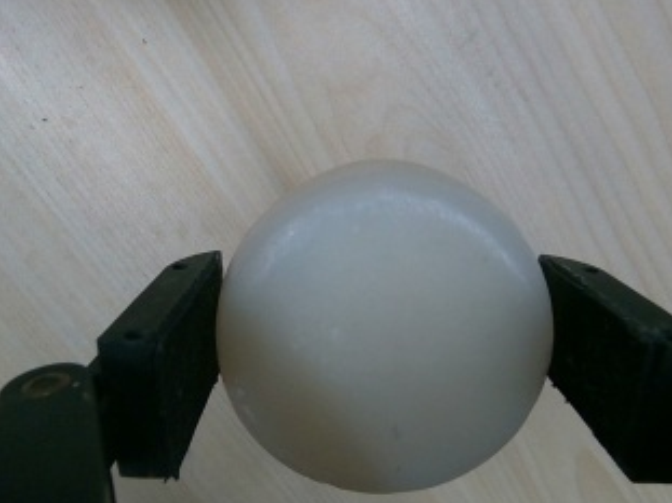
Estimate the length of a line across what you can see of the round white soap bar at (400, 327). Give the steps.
True size ~ 5.8 cm
Edges: (219, 327), (552, 327)
Size in pixels = 552 - 219 = 333 px
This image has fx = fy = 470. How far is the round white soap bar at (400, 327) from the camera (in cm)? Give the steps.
Depth = focal length * true size / size in pixels = 470 * 5.8 / 333 = 8.2 cm
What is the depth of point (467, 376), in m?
0.079
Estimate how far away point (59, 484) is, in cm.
4.9
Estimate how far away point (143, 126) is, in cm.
16.2
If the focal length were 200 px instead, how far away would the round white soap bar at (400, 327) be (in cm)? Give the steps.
Depth = focal length * true size / size in pixels = 200 * 5.8 / 333 = 3.5 cm
